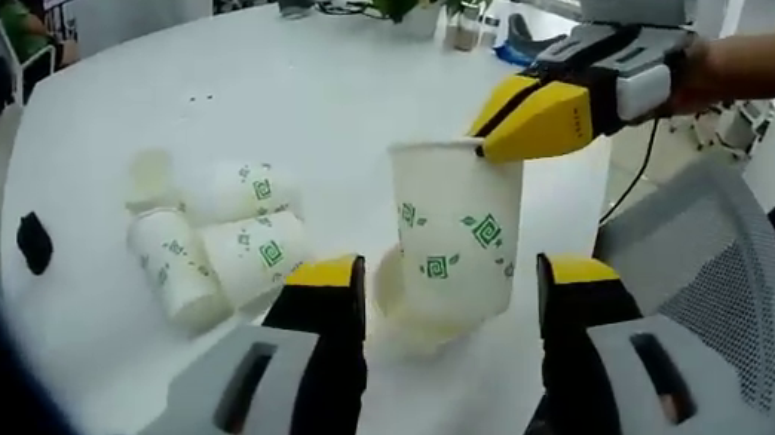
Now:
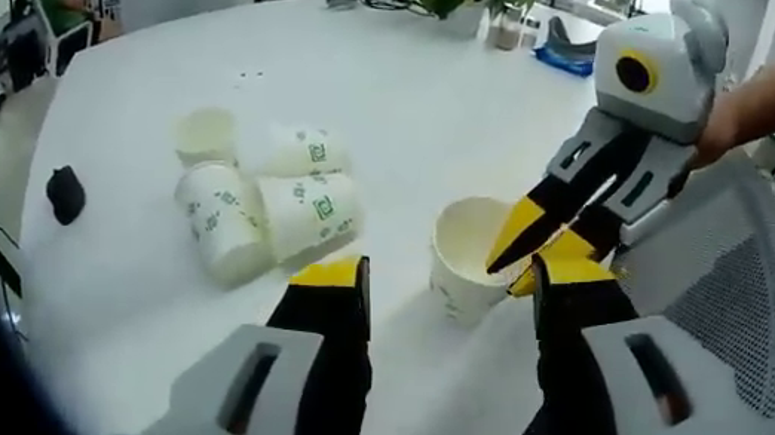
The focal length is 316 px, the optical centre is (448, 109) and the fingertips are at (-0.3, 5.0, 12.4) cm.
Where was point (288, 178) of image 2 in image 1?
[233, 223]
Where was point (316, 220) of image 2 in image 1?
[265, 267]
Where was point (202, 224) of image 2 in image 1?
[155, 278]
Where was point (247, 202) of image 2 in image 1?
[195, 251]
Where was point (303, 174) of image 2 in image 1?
[249, 215]
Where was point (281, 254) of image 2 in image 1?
[236, 302]
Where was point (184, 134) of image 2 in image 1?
[133, 178]
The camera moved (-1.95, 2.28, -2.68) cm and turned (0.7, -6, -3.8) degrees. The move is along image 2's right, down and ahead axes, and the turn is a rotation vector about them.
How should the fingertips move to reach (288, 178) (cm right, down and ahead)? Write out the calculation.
In image 1: (233, 223)
Lens distortion: too large to triangulate
Depth ≈ 23.3 cm
Right of the camera ≈ -13.3 cm
Down from the camera ≈ 5.7 cm
Offset = (right, down, depth) - fingertips = (-13.3, 5.7, 23.3) - (-0.3, 5.0, 12.4) = (-13.0, 0.7, 10.9) cm
If I closed now, would that point be between the fingertips? no
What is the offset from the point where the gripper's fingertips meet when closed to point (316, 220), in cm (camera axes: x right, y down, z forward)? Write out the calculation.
In image 1: (265, 267)
Lens distortion: too large to triangulate
Depth ≈ 22.1 cm
Right of the camera ≈ -10.3 cm
Down from the camera ≈ 8.7 cm
Offset = (right, down, depth) - fingertips = (-10.3, 8.7, 22.1) - (-0.3, 5.0, 12.4) = (-10.0, 3.7, 9.7) cm
If I closed now, would that point be between the fingertips? no
